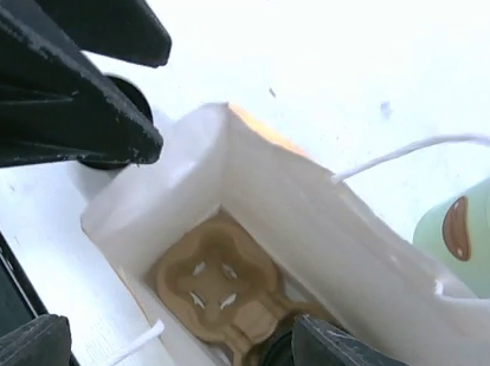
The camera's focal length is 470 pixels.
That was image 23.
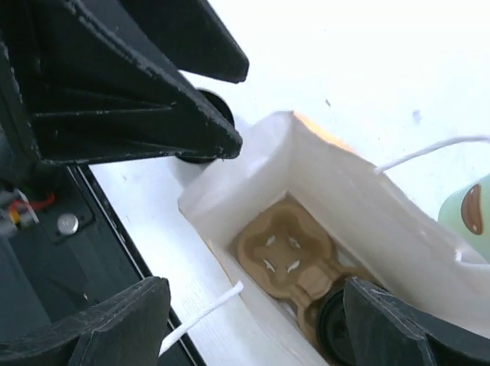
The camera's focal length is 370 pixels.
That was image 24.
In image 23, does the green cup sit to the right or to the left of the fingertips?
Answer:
Right
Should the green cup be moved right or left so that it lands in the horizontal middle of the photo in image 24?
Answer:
Left
